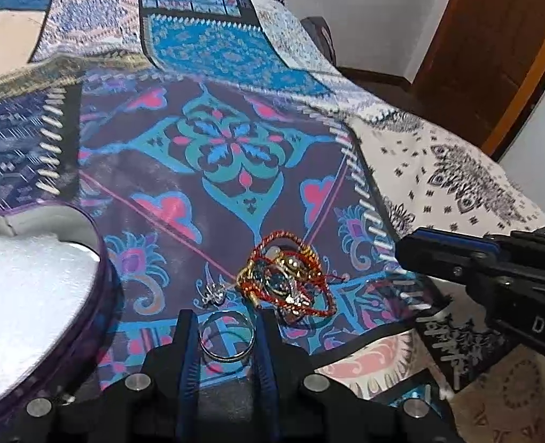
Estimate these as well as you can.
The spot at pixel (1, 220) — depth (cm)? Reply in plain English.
The spot at pixel (1, 220) has a depth from the camera of 10.7 cm.
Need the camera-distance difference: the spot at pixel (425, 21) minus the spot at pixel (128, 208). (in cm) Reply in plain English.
The offset in depth of the spot at pixel (425, 21) relative to the spot at pixel (128, 208) is 148.1 cm.
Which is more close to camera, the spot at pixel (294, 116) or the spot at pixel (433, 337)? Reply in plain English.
Between the spot at pixel (294, 116) and the spot at pixel (433, 337), the lens is nearest to the spot at pixel (433, 337).
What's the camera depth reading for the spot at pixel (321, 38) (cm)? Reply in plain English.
The distance between the camera and the spot at pixel (321, 38) comes out to 133.8 cm.
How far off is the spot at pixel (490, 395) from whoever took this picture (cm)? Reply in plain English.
The spot at pixel (490, 395) appears at a camera distance of 13.9 cm.
